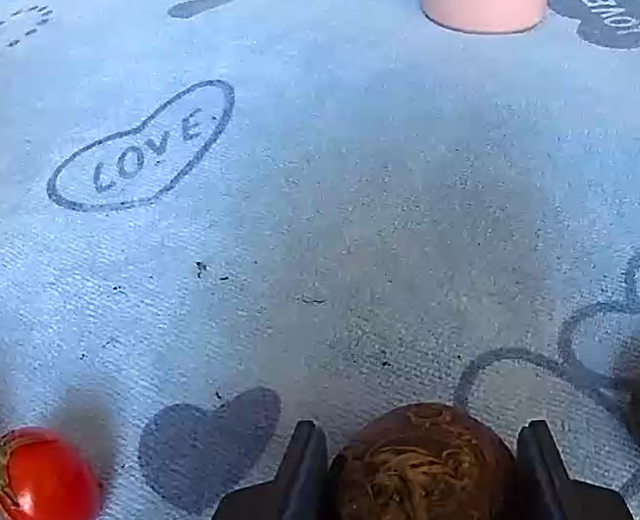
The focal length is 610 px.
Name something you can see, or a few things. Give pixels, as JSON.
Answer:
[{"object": "dark water chestnut", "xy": [420, 504]}]

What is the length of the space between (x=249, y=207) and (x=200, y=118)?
0.198 ft

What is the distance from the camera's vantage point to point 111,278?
0.597ft

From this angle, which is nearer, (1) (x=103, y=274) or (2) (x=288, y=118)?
(1) (x=103, y=274)

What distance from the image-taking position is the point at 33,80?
0.28 metres

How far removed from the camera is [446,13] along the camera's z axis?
26.7cm

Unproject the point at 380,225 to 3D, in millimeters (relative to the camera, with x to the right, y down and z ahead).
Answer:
(18, -11, 182)

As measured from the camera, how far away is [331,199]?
0.631 feet

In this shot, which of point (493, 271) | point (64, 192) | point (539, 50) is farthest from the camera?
point (539, 50)

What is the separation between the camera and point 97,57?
0.931 ft

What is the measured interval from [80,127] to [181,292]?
115 millimetres

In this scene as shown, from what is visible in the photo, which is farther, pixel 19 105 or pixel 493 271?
pixel 19 105

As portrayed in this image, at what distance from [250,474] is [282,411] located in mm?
18

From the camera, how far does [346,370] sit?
0.15 metres

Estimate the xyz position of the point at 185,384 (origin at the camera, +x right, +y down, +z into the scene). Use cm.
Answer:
(-3.6, 3.2, 15.3)

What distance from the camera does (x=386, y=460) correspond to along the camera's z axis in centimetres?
11.0

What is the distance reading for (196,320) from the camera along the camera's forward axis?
0.546 ft

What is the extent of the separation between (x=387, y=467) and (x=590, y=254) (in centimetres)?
9.6
